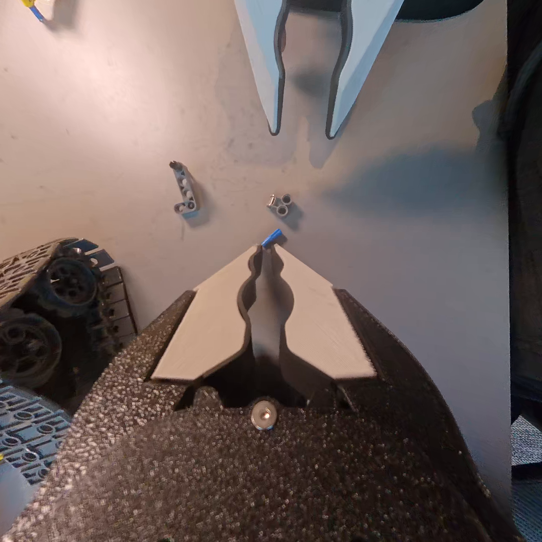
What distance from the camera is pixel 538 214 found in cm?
12.5

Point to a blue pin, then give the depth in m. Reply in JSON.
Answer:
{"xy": [271, 236], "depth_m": 0.152}

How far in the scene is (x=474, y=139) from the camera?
0.488 feet

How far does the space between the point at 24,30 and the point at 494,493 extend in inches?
17.89

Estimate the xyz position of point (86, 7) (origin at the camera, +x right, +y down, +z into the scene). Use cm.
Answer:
(-14.0, -20.0, 17.2)

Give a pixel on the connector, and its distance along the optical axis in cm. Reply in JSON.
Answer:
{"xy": [281, 205], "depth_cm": 14.9}

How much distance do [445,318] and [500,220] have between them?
0.235ft

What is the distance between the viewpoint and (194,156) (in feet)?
0.53

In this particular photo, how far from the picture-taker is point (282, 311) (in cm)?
15.2

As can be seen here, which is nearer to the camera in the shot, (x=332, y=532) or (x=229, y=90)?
(x=332, y=532)

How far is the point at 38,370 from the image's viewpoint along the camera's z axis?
105 mm

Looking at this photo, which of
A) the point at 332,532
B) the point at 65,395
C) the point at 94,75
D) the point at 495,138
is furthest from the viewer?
the point at 94,75

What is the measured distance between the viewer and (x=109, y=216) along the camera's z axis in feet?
0.54

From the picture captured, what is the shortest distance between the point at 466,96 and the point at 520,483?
0.32 meters

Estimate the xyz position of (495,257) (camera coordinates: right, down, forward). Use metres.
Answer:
(0.142, -0.009, 0.144)

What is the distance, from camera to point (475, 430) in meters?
0.14

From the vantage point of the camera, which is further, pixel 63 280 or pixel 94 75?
pixel 94 75

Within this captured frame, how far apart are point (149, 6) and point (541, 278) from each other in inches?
12.42

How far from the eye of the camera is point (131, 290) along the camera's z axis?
0.16 meters

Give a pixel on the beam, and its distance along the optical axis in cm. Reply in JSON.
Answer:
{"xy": [185, 190], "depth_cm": 15.1}
